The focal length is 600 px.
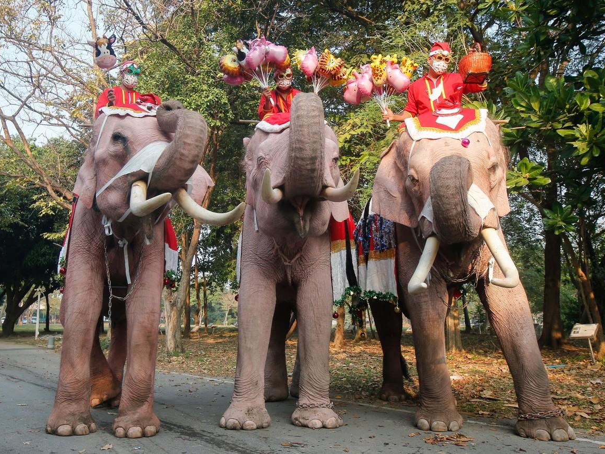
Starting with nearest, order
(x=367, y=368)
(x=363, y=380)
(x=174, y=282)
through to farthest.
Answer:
1. (x=174, y=282)
2. (x=363, y=380)
3. (x=367, y=368)

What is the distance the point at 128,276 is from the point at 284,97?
284cm

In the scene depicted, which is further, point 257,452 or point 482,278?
point 482,278

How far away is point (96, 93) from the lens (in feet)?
51.6

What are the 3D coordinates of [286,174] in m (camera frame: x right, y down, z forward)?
(-0.14, -0.45, 5.09)

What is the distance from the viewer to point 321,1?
1508 centimetres

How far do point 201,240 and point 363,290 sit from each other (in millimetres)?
17249

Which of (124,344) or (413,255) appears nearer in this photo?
(413,255)

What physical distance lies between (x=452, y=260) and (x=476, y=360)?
913 cm

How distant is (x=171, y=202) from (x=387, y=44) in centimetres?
840

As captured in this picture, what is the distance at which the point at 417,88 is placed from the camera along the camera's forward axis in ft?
22.2

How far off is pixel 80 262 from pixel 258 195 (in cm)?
177

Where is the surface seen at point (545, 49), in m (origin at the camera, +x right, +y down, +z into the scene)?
(2.86, -2.09, 7.00)

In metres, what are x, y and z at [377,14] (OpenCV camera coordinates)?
(1.86, -5.28, 14.88)

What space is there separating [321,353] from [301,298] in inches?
22.4

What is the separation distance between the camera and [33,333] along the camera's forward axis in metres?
34.5

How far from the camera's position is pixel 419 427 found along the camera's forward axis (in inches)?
210

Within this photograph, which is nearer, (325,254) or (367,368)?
(325,254)

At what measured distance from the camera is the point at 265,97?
22.8 ft

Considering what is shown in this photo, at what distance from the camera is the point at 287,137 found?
18.6 feet

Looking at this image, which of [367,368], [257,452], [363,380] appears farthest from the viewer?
[367,368]

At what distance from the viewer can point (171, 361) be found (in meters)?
14.6

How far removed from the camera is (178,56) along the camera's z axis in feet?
48.1
